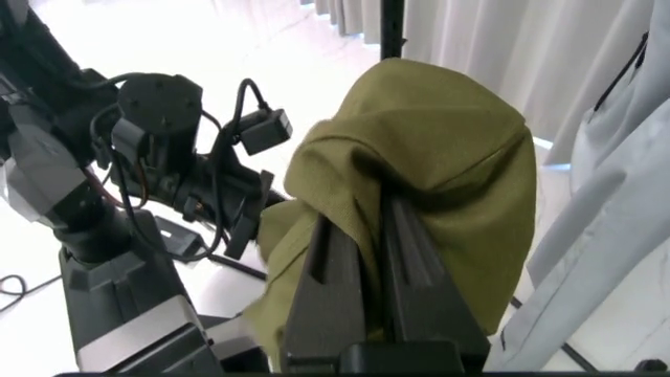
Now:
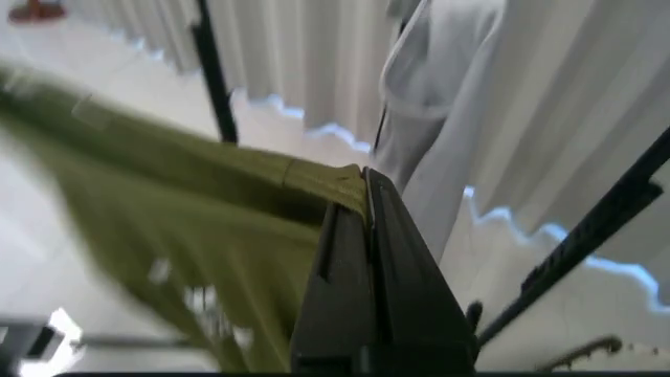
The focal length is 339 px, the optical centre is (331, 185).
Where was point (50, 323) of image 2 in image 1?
[201, 235]
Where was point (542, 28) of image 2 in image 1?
out of view
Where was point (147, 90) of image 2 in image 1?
[310, 48]
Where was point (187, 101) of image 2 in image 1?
[345, 62]
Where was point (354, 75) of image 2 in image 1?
[542, 47]
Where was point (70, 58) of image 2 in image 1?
[253, 15]
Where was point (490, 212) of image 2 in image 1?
out of view
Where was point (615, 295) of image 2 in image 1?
out of view
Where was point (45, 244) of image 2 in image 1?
hidden
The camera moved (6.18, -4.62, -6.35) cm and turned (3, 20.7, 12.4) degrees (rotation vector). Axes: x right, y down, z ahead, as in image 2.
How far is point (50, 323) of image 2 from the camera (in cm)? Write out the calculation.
Same point in image 1: (201, 235)
Lens distortion: small
Corrected for the turn = (201, 235) rotated by (-3, -20.7, -12.4) degrees = (49, 317)
Parallax in y = 317 - 323 = -6 px, too small to triangulate
Depth by eye ≈ 94.2 cm
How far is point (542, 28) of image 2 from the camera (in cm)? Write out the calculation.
Same point in image 1: out of view, so can't triangulate
Depth by eye ≈ 84.9 cm
